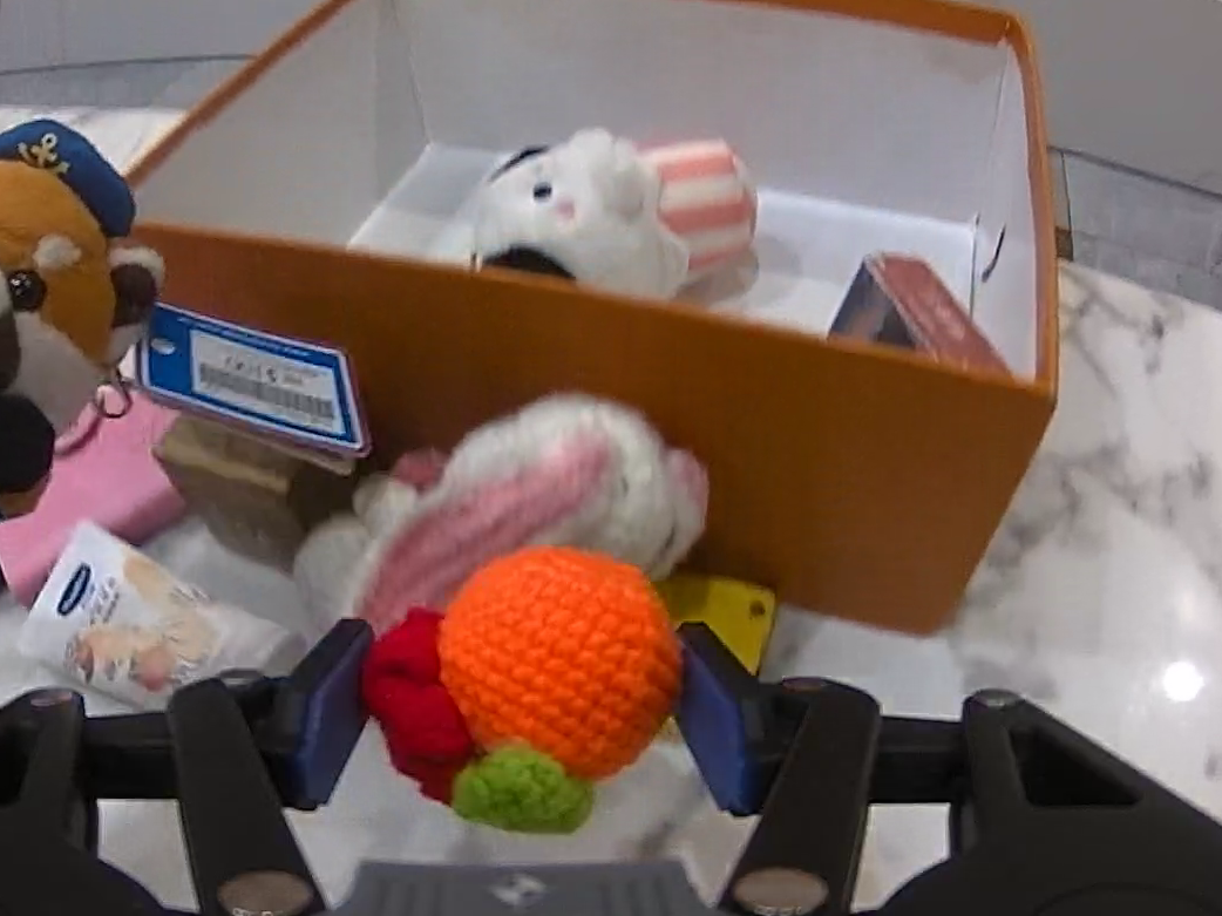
(1) The orange crocheted ball near column 561, row 657 less wide than 5.2 centimeters? True or false?
Solution: True
(2) Guess how far the orange crocheted ball near column 561, row 657 is from the lens.
Solution: ~12 centimeters
